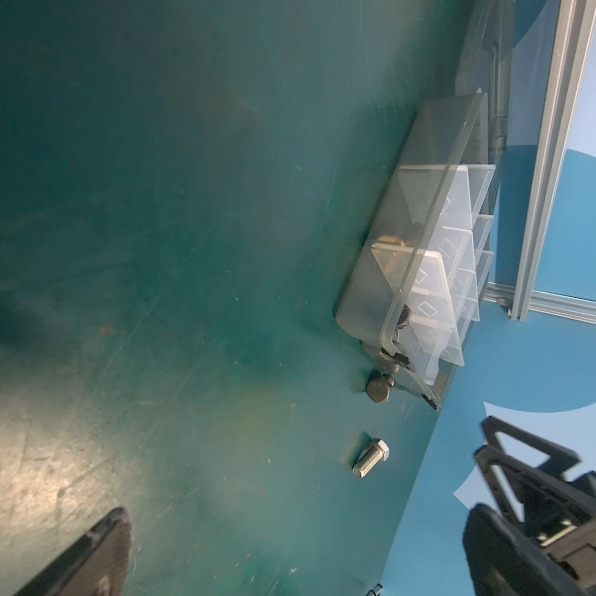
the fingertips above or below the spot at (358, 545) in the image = above
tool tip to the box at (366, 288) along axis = 161 millimeters
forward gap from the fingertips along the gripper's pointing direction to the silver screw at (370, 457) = 205 millimeters
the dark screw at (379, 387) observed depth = 340 millimeters
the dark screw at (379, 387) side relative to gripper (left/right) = right
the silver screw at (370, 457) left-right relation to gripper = right
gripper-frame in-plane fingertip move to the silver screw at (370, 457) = 79 millimeters right and 224 millimeters down
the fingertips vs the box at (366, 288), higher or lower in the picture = lower
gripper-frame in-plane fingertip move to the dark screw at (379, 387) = 79 millimeters right and 132 millimeters down
